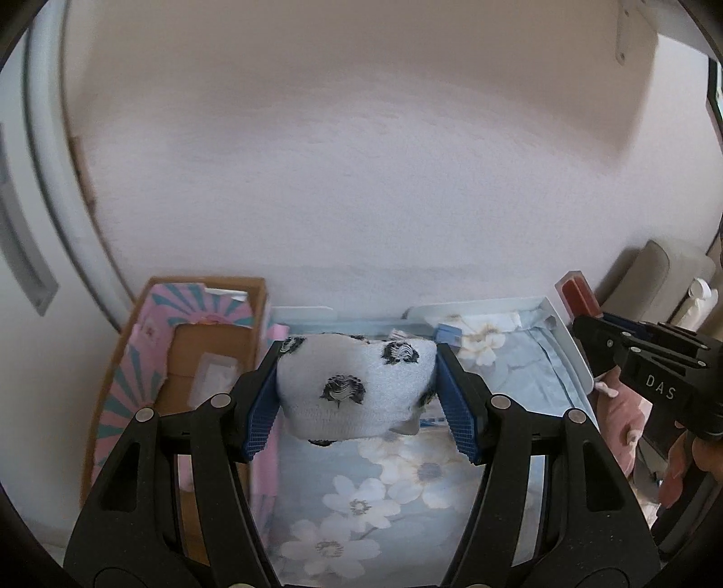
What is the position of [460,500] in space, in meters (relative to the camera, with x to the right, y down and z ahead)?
(0.122, 0.251, 0.238)

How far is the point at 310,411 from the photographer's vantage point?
93 mm

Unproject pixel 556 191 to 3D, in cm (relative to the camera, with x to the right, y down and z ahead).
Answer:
(25.9, -12.1, 27.9)

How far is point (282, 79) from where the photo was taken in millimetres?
189

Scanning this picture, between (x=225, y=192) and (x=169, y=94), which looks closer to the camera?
(x=169, y=94)

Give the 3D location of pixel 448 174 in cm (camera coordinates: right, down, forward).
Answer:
(9.4, -11.3, 26.0)

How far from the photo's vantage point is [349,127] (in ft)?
0.737

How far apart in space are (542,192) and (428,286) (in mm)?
200

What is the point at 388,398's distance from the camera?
0.095m

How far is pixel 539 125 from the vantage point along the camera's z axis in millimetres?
220

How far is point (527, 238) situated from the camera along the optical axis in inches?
12.85

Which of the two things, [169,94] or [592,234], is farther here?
[592,234]

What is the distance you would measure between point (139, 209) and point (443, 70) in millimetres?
361

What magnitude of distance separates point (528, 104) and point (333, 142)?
209mm

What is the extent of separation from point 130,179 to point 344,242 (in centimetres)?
27.1

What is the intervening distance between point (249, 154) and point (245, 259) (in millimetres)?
132

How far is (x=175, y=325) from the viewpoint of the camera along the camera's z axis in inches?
14.39

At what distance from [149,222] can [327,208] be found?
22.7 centimetres

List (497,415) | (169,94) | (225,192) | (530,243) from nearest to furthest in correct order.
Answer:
(497,415) → (169,94) → (225,192) → (530,243)

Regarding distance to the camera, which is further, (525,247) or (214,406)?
(525,247)

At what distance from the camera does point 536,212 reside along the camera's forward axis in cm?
29.9

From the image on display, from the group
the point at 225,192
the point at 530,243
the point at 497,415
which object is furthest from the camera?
the point at 530,243

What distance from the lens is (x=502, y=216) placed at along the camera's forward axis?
30.1 cm
